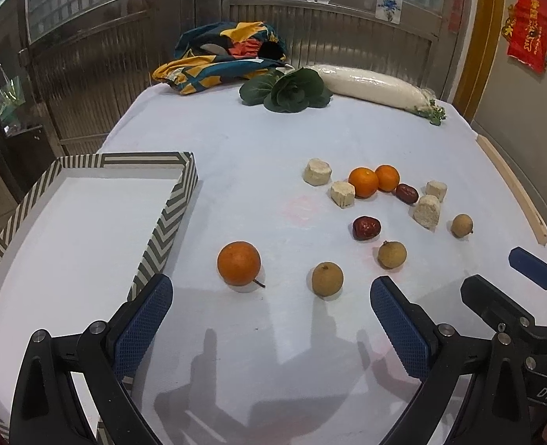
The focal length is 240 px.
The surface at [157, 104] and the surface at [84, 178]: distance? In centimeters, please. 23.8 centimetres
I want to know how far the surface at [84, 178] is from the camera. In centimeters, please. 25.3 centimetres
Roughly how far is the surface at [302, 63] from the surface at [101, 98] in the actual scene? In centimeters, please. 71.0 centimetres
